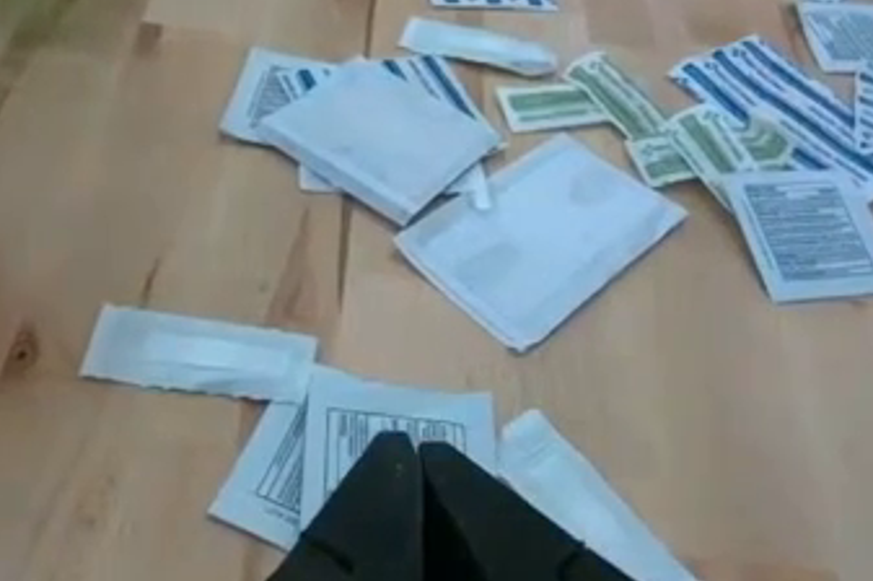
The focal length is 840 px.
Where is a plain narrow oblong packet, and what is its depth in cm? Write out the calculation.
Pixel: (154, 348)
Opposite edges: (93, 341), (308, 371)
Span in pixels = sqrt((308 - 93)^2 + (371 - 341)^2) = 217 px
Real span: about 5.9 cm
Depth = focal length * real span / span in pixels = 840 * 5.9 / 217 = 22.8 cm
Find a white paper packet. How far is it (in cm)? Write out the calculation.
Pixel: (431, 37)
Opposite edges: (402, 31), (559, 63)
Span in pixels = sqrt((559 - 402)^2 + (63 - 31)^2) = 160 px
Real span: about 6.2 cm
Depth = focal length * real span / span in pixels = 840 * 6.2 / 160 = 32.5 cm
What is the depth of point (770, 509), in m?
0.21
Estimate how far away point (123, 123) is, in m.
0.28
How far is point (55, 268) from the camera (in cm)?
24.2
